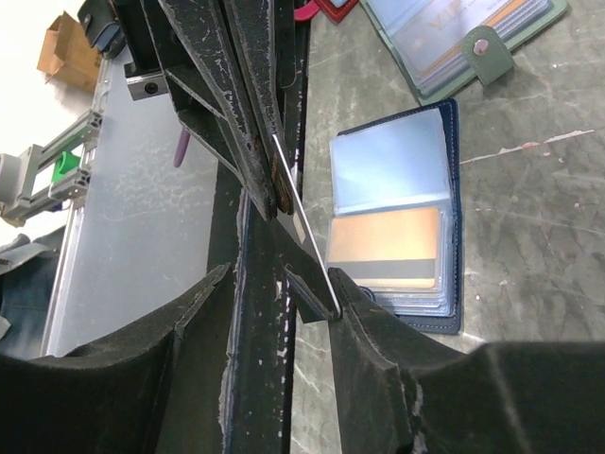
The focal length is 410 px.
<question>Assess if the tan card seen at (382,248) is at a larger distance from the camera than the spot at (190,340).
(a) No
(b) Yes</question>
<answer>b</answer>
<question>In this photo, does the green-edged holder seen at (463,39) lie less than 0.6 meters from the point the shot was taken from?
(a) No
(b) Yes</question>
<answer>b</answer>
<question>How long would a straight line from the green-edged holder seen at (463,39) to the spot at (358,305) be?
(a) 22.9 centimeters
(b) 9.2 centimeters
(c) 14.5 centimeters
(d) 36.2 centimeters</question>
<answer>a</answer>
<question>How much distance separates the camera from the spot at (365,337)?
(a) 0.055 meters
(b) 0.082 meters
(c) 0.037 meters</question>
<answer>b</answer>
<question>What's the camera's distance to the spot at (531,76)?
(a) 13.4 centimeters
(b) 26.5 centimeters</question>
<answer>b</answer>
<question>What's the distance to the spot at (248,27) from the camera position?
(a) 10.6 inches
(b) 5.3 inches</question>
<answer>b</answer>
